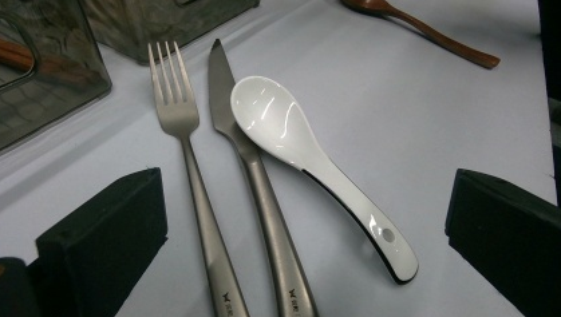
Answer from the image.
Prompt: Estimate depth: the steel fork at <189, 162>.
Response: 15.4 cm

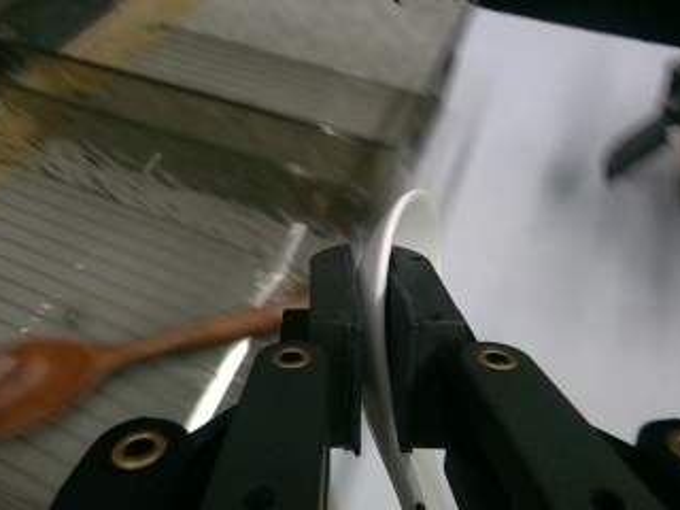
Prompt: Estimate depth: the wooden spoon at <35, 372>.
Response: 19.9 cm

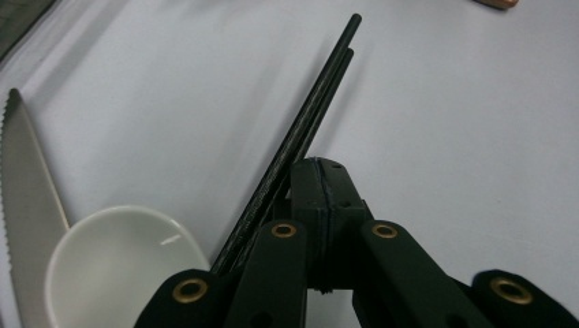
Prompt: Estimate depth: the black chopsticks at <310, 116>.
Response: 11.8 cm

